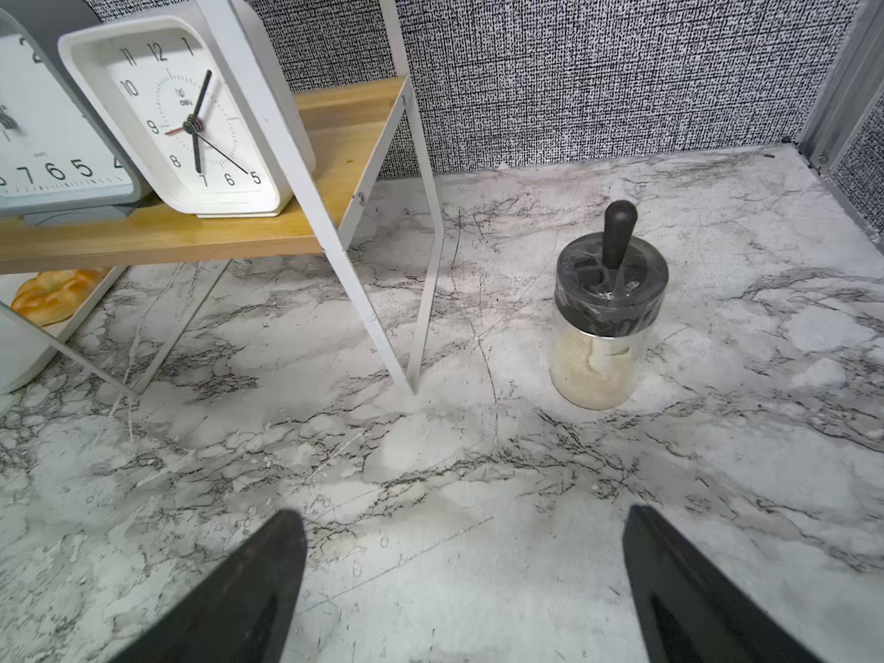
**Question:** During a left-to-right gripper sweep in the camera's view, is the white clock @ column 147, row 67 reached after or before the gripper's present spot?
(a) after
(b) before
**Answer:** b

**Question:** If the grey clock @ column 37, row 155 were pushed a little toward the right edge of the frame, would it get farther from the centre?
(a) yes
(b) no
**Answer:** b

